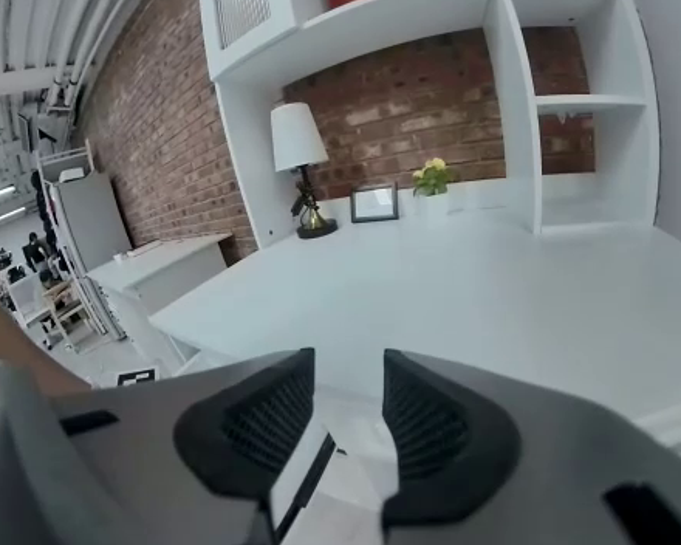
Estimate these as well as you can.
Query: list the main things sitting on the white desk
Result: lamp, picture frame, potted plant
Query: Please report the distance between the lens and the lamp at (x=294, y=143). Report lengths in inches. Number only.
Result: 21.8
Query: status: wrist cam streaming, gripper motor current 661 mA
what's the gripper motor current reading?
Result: The gripper motor current is 661 mA.
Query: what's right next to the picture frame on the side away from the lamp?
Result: small potted plant with yellow flowers
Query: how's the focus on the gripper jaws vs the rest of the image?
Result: The jaws up close are a bit blurry, and the rest is somewhat soft but readable.
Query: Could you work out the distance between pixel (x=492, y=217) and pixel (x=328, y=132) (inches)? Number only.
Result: 23.4
